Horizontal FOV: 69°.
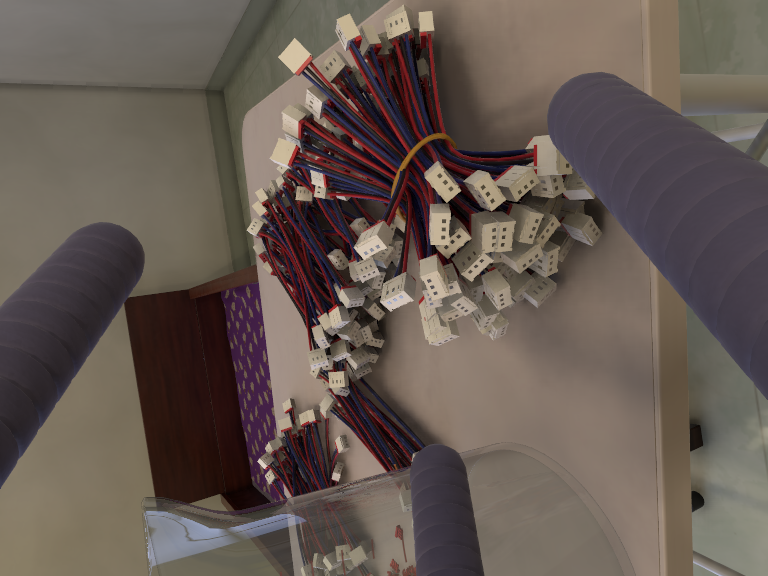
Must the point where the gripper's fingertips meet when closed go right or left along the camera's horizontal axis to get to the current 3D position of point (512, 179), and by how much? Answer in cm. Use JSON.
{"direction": "right", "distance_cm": 4.0}

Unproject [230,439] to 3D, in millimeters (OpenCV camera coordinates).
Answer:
(-706, 697, 2564)

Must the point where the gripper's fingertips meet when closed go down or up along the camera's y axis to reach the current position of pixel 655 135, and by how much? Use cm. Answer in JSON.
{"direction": "up", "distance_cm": 2.1}

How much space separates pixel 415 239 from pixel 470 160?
3.6 cm

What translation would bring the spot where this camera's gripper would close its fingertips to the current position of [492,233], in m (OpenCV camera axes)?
(0.035, -0.017, 0.028)

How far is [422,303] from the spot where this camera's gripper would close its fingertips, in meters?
0.065

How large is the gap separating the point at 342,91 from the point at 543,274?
4.72 inches

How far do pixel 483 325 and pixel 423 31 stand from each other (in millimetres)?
119

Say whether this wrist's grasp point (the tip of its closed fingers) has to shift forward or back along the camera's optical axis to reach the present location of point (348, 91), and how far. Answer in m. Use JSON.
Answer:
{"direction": "forward", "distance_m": 0.092}

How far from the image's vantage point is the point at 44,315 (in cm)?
9.5

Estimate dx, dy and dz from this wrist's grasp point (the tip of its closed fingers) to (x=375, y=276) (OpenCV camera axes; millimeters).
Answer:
(-2, -6, 149)

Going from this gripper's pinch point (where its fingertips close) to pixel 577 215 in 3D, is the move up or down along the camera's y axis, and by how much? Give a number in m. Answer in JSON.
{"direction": "up", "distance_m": 0.024}

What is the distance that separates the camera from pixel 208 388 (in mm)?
2533

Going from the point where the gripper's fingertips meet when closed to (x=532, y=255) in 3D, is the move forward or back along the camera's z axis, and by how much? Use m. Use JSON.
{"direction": "forward", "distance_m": 0.033}

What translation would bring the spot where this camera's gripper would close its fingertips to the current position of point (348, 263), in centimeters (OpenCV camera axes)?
(-1.6, -1.3, 14.6)

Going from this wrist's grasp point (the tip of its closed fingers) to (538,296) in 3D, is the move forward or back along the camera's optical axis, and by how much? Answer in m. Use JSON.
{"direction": "forward", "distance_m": 0.056}

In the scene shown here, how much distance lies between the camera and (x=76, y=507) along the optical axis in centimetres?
235.1

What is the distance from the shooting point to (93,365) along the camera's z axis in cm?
241.5

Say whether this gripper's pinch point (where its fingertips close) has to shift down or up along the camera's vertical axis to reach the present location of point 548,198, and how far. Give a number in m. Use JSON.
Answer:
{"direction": "up", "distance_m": 0.030}

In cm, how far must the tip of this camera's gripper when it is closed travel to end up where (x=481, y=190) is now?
4.5
